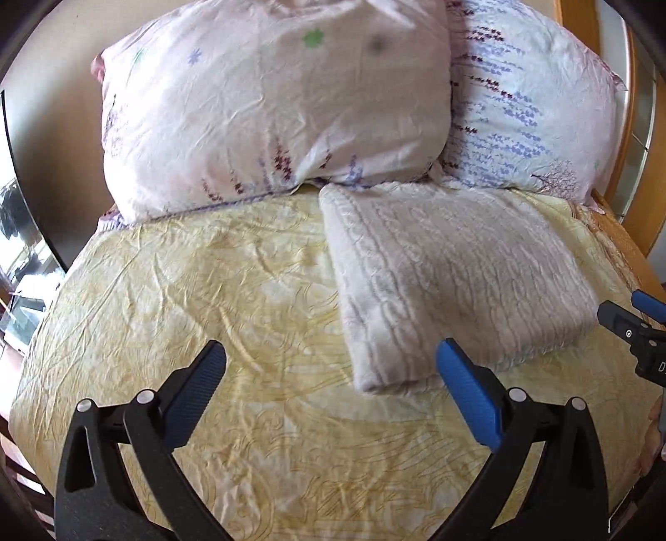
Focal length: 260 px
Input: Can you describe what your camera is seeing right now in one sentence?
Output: Black gripper jaws with blue pads are held over a bed that has a yellow patterned sheet, two printed pillows and a folded cream cable-knit textile.
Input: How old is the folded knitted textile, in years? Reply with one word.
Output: Unknown
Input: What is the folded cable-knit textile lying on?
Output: The yellow bedsheet
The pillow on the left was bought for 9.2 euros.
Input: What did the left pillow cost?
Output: 9.2 euros
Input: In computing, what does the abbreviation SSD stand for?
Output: Solid-state drive
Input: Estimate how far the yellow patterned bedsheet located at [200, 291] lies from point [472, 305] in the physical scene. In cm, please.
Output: Approx. 23.4cm
